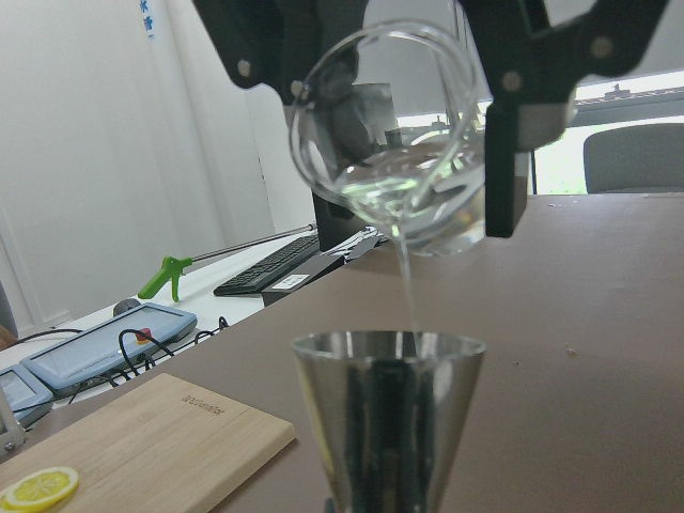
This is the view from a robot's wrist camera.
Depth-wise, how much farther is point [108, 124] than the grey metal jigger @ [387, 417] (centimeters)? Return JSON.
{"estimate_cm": 243.4}
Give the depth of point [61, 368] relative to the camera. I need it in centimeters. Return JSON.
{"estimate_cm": 93.7}
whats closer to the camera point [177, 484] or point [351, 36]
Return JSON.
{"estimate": "point [351, 36]"}
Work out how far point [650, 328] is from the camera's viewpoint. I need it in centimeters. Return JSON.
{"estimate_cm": 57.1}
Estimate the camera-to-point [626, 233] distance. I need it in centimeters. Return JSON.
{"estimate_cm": 89.2}
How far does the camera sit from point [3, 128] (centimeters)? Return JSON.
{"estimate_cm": 218.4}
